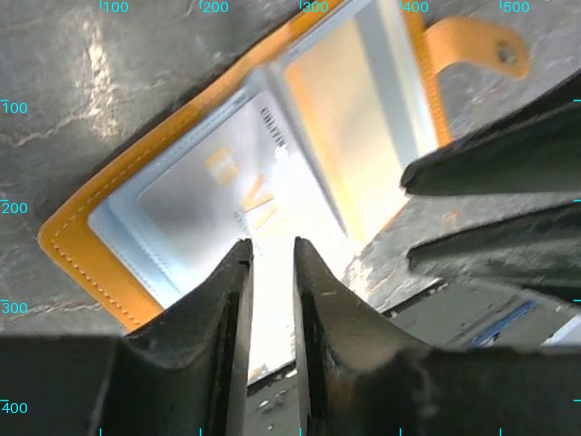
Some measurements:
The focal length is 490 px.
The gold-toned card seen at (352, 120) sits eighteen centimetres from the camera.
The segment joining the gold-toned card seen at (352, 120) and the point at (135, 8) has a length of nine centimetres.
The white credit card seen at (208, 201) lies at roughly sixteen centimetres from the camera.
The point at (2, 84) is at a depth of twelve centimetres.
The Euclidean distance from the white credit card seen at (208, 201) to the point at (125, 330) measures five centimetres.
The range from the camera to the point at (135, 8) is thirteen centimetres.
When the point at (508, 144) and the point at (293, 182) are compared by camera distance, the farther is the point at (293, 182).
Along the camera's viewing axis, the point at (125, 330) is sixteen centimetres out.
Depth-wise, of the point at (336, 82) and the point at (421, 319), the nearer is the point at (336, 82).
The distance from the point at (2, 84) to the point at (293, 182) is nine centimetres.
